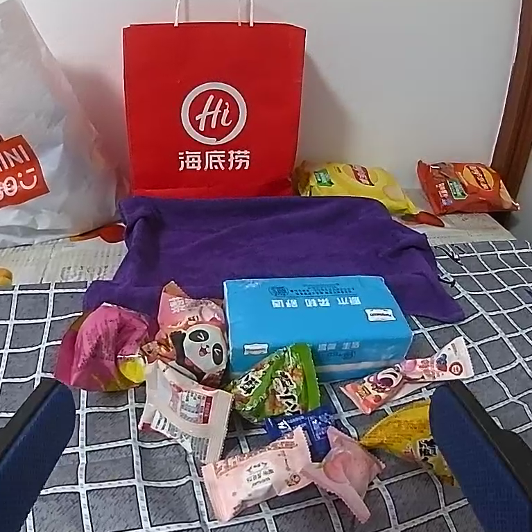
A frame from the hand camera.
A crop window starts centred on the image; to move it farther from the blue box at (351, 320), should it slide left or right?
left
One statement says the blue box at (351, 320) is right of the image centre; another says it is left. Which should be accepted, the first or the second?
the first
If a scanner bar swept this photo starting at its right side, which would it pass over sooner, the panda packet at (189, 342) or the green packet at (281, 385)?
the green packet
